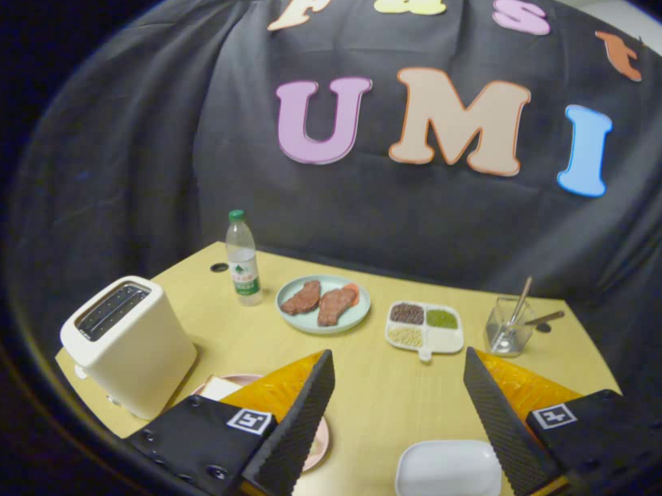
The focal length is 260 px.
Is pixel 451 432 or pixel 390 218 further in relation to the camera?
pixel 390 218

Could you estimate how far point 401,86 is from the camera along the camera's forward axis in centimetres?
58.9

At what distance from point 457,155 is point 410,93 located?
0.816 ft

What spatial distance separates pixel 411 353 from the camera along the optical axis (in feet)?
1.43

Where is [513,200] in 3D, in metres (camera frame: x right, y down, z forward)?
(0.491, -0.159, 0.590)

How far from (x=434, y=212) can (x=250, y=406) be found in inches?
28.14

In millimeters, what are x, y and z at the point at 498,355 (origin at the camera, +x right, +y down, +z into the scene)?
(305, 242, 389)

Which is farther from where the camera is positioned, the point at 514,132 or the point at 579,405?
the point at 514,132

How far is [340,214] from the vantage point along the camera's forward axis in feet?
2.65

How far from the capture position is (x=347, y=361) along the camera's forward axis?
0.43m

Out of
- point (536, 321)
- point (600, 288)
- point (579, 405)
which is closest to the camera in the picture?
point (579, 405)

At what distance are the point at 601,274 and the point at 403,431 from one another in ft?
2.61

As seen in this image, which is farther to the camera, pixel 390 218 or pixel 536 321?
pixel 390 218

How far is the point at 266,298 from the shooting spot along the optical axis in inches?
24.53

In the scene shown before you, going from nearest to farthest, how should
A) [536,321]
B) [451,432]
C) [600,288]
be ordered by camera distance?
1. [451,432]
2. [536,321]
3. [600,288]

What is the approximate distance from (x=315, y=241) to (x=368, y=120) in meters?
0.46

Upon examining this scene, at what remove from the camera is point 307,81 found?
2.237ft

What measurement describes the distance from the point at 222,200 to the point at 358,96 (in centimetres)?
62.4

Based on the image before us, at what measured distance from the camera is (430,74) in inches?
21.38

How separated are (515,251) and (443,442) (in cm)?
63.8

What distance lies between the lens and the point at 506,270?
662 millimetres

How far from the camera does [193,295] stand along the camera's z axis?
0.61 meters

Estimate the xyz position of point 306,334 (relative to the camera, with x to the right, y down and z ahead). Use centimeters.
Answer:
(-5.7, 19.3, 49.8)
